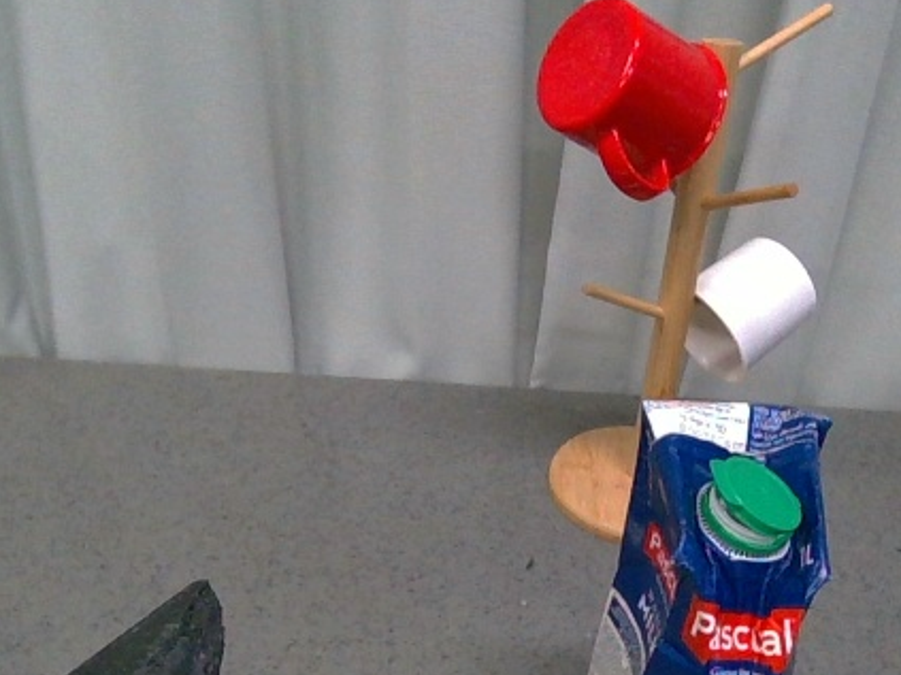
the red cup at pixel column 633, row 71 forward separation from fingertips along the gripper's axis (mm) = 343
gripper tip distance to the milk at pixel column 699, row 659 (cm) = 18.0
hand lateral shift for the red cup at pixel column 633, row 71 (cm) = 5.6 right
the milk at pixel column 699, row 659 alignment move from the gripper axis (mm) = 56 right and 121 down
